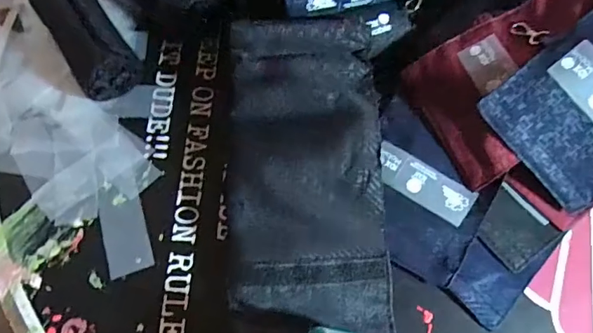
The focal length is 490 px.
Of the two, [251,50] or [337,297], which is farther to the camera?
[251,50]

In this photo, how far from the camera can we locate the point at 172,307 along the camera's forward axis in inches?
16.97

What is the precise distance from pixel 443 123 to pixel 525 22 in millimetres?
119

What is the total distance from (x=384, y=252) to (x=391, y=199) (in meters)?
0.06

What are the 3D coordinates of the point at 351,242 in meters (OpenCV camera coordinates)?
(0.049, 0.068, 0.429)

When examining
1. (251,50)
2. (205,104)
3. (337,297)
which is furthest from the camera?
(205,104)

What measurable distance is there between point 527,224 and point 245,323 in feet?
0.90

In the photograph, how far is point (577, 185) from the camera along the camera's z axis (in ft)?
1.44

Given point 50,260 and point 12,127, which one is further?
point 12,127

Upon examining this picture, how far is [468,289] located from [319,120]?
20.4 cm

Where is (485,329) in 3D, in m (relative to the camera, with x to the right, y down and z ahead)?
(0.165, 0.143, 0.418)

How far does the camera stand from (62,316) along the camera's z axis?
16.80 inches

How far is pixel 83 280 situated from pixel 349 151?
10.44 inches

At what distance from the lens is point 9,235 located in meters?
0.45

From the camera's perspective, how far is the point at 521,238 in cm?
44.7

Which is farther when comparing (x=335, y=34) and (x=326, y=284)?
(x=335, y=34)

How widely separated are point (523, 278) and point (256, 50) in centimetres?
32.4

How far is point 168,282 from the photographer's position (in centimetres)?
43.9

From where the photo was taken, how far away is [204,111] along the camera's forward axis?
0.51 meters

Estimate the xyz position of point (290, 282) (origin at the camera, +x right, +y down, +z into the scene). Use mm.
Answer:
(-5, 100, 420)

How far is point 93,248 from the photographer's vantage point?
0.45 metres

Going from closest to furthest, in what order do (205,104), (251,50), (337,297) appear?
(337,297) → (251,50) → (205,104)

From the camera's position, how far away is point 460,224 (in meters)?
0.45
